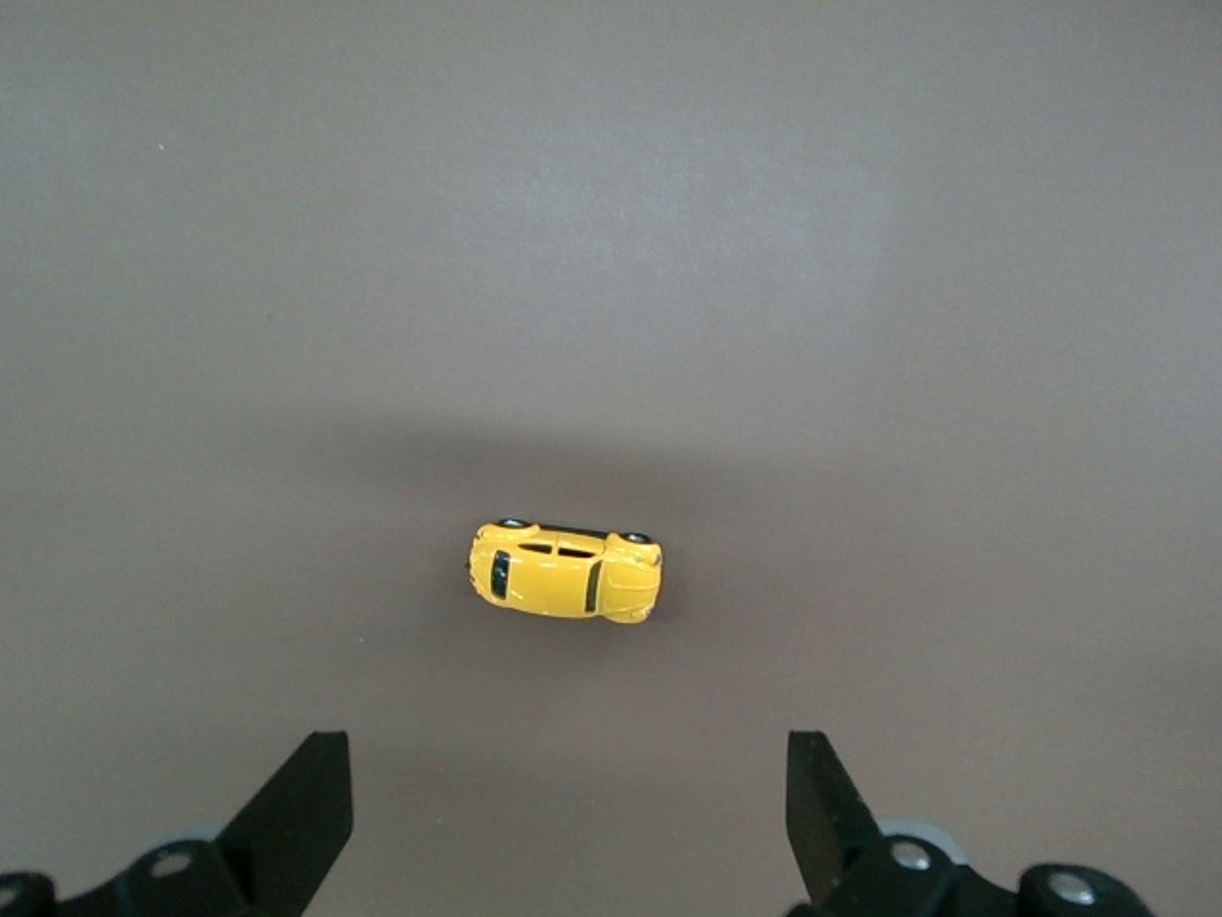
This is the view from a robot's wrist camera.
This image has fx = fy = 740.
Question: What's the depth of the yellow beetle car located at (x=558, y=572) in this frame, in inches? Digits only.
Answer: 15.1

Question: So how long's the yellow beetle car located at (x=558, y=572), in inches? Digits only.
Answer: 4.0

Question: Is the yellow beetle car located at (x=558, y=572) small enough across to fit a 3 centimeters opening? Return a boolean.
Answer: False

